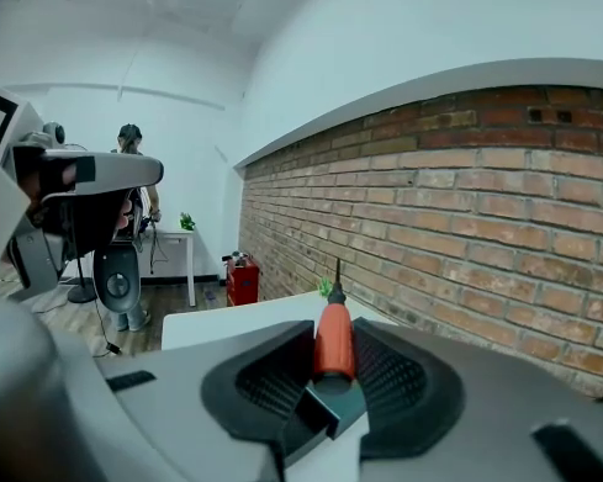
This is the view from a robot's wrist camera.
Judging from the image, how far is the point at (x=211, y=301) from the orange handle at (x=336, y=340)?

approx 208.3 cm

For this image, determine the depth of the orange handle at (x=336, y=340).

10.4 cm or so.

Camera distance of the point at (x=215, y=254)?

Maybe 217.7 cm.

Can you tell if the point at (x=453, y=170) is closer to the camera than the point at (x=211, y=301)? (Y/N)

Y

depth from camera for the point at (x=453, y=335)

It's about 35.6 cm away.

Estimate depth: the point at (x=278, y=226).

About 123.2 cm.

